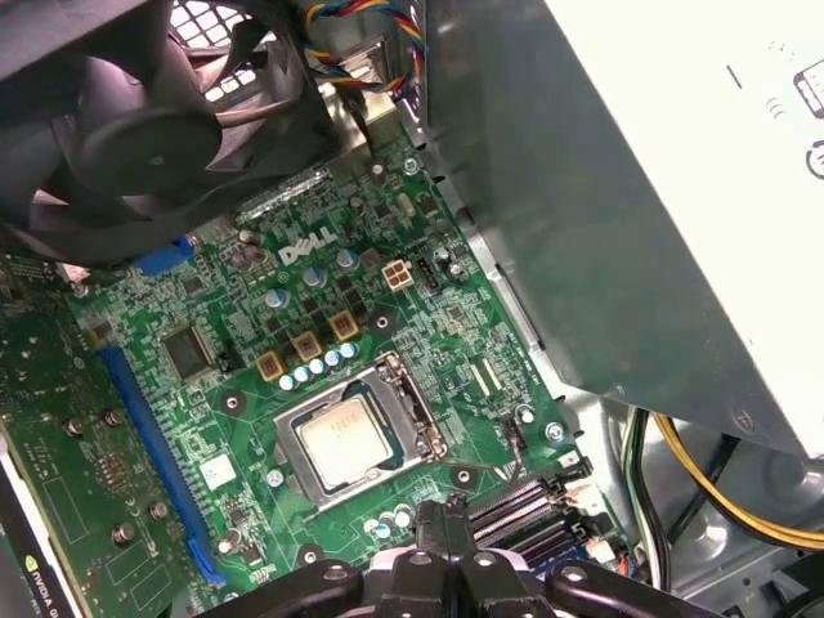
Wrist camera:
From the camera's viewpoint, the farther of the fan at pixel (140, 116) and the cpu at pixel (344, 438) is the cpu.
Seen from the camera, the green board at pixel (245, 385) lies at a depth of 9 inches.
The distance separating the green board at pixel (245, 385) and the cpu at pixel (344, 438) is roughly 2 inches.
